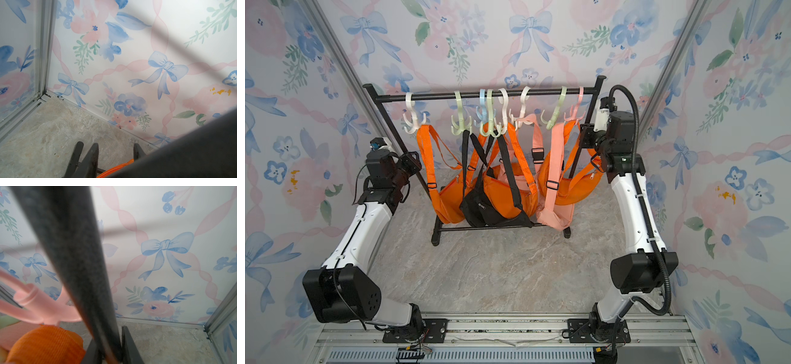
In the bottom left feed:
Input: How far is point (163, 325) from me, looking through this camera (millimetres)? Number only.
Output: 512
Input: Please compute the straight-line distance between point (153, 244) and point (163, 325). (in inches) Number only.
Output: 15.8
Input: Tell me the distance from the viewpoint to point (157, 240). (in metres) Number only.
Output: 0.308
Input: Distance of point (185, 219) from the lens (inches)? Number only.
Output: 10.5
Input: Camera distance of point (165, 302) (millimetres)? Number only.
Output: 464
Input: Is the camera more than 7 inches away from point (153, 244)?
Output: yep
